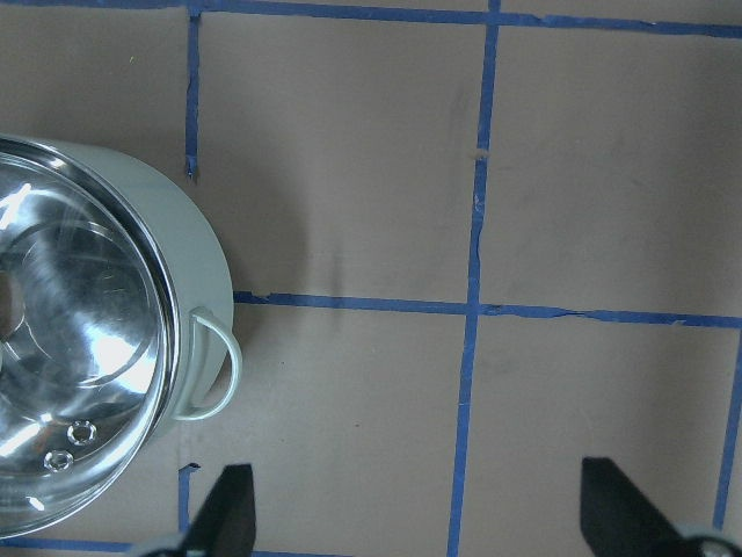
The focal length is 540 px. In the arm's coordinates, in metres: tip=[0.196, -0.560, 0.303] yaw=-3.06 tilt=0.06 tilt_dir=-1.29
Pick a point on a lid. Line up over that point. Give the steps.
Lid: at (84, 319)
Going straight down, the gripper lands at: (393, 328)
Error right in the image ≈ -0.247 m
Error up in the image ≈ 0.017 m
Image right, in the arm's axes = (cos(yaw), sin(yaw)) = (cos(-3.06), sin(-3.06)) = (-0.997, -0.082)
Image up, in the arm's axes = (-sin(yaw), cos(yaw)) = (0.082, -0.997)
Move = error right × image right + error up × image up = -0.247 × (-0.997, -0.082) + 0.017 × (0.082, -0.997) = (0.248, 0.003) m
Goal = tip + move = (0.196, -0.560) + (0.248, 0.003) = (0.444, -0.557) m
Length of the move = √(0.248² + 0.003²) = 0.248 m
Lined up already (within 0.02 m)? 0.248 ≥ 0.02, so no
